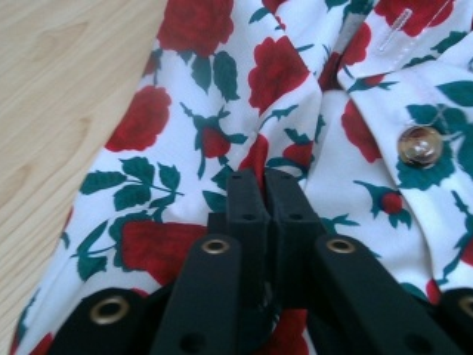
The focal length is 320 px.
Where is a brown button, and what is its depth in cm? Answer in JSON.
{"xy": [420, 145], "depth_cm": 10.2}
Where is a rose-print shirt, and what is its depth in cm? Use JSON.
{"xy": [223, 111], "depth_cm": 13.3}
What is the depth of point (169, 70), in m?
0.151
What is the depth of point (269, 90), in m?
0.123
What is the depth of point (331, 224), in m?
0.100
